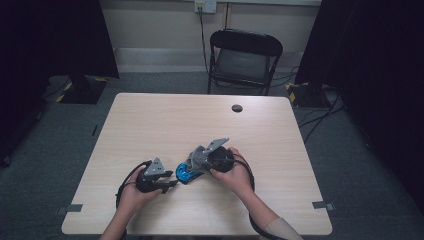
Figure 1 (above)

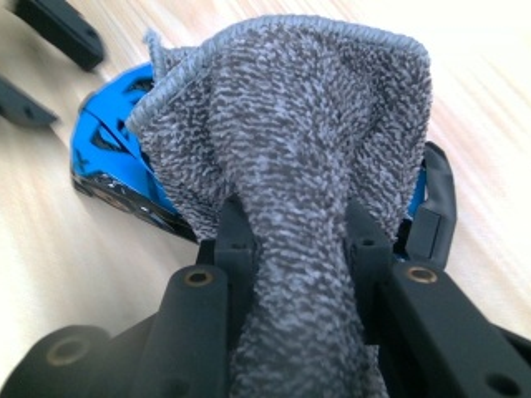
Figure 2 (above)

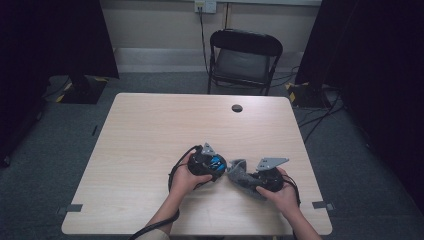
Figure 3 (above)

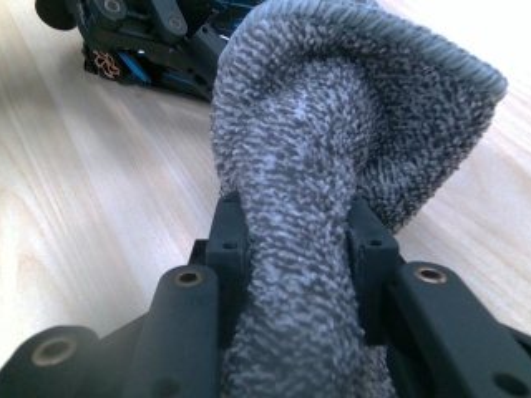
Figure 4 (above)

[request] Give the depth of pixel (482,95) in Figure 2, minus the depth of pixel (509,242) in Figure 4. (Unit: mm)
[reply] 61 mm.
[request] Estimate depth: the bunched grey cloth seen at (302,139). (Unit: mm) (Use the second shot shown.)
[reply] 84 mm.
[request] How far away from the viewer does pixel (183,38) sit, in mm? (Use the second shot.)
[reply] 186 mm.
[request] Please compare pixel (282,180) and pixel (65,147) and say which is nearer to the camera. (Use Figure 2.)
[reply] Pixel (282,180).
